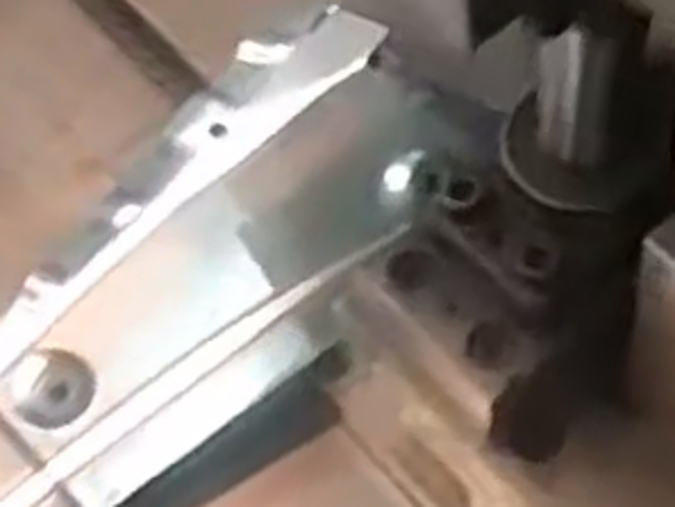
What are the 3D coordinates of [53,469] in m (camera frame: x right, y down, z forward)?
(-0.118, 0.090, 0.589)

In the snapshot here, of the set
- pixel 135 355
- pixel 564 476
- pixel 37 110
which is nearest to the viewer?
pixel 564 476

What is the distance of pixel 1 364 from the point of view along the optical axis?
1.961 ft

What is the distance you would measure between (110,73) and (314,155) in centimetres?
20.9

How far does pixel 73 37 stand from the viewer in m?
0.778

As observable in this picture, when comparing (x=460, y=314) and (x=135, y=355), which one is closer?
(x=460, y=314)

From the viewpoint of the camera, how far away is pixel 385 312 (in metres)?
0.481

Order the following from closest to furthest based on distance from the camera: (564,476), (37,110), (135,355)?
(564,476), (135,355), (37,110)

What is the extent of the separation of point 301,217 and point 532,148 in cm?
18.1

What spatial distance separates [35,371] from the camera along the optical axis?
1.935ft

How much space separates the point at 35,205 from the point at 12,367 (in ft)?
0.446

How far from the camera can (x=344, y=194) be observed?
60.8cm

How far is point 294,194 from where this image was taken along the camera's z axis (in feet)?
2.006

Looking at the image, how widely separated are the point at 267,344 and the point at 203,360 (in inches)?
1.10

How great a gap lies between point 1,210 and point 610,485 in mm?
381

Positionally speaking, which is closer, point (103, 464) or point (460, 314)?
point (460, 314)

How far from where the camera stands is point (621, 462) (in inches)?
18.21

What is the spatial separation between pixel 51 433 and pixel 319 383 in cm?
11.6

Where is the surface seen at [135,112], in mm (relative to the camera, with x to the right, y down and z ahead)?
(-111, -78, 776)

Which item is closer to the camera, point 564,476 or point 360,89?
point 564,476

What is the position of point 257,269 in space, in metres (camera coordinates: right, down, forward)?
(-0.034, 0.007, 0.603)

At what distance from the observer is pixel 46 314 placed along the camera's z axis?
60.0 cm

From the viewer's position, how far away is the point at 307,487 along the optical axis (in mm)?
618
